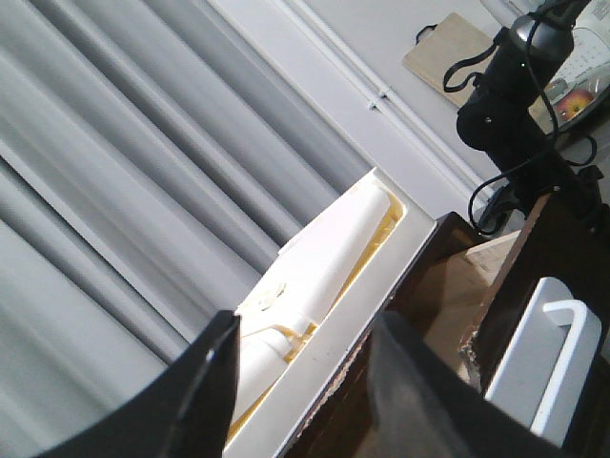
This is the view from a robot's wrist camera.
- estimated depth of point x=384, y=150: 114 cm
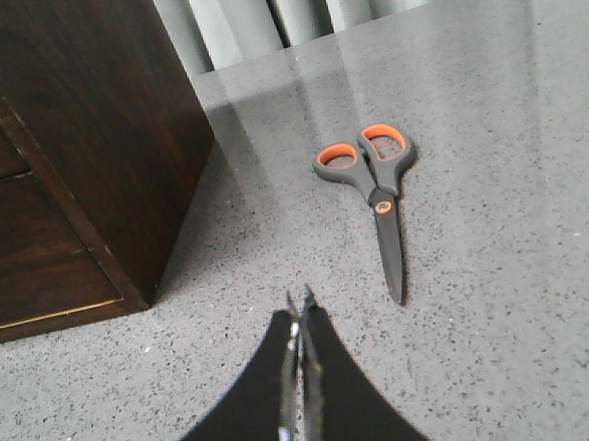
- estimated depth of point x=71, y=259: 31 cm
